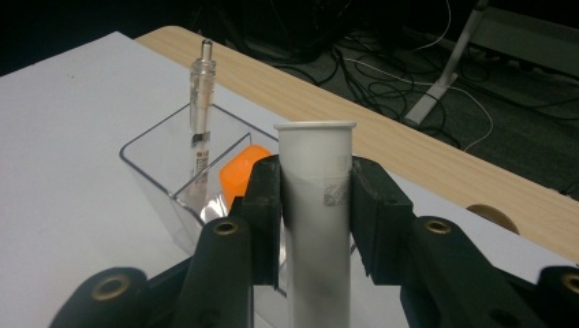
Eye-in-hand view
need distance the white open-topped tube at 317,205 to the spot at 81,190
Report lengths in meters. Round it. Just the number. 0.26
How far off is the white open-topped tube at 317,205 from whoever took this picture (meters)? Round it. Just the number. 0.09
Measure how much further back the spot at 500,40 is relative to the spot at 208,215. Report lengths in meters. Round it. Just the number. 0.98
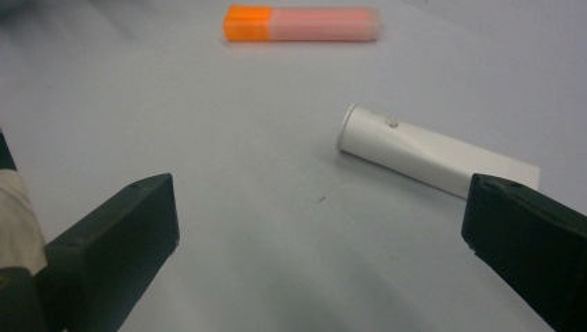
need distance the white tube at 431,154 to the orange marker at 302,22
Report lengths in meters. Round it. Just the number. 0.14
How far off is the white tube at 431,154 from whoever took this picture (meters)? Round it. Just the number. 0.14
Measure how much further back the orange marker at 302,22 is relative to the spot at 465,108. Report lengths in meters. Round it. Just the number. 0.04
